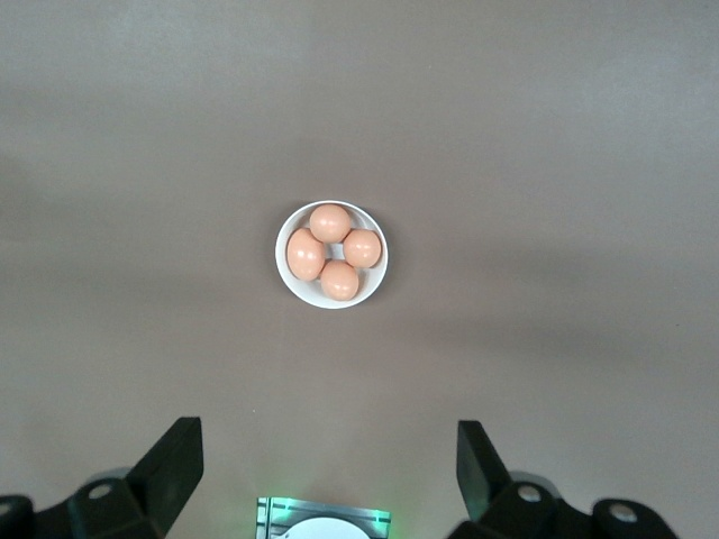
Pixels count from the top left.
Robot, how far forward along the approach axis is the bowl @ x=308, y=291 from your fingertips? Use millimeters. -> 327 millimeters
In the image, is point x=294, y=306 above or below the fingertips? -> Above
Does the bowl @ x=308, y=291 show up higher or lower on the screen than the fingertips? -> Higher
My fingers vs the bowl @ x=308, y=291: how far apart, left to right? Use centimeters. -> 4.7 centimeters left
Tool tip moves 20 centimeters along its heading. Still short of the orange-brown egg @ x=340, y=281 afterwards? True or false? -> True
